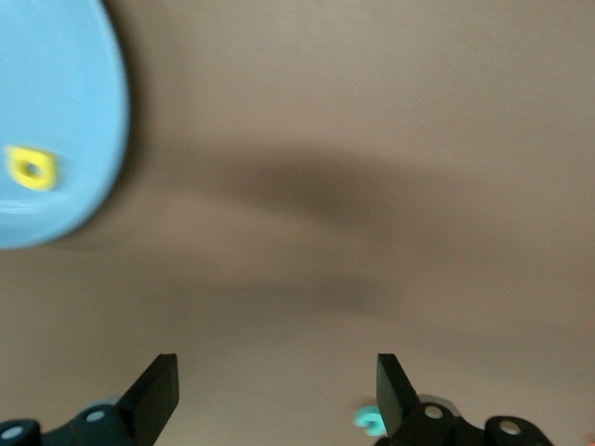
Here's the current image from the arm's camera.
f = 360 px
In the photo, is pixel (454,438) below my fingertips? Yes.
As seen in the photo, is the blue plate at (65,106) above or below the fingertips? Above.
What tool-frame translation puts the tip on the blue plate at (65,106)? 0.128 meters left; 0.129 meters up; 0.057 meters forward.
